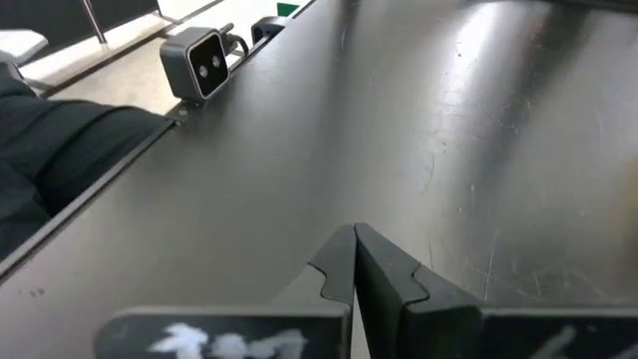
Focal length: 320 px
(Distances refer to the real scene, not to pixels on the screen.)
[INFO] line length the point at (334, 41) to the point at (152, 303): 30.3 centimeters
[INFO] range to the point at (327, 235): 19.2 centimeters
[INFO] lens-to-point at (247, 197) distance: 20.8 centimeters
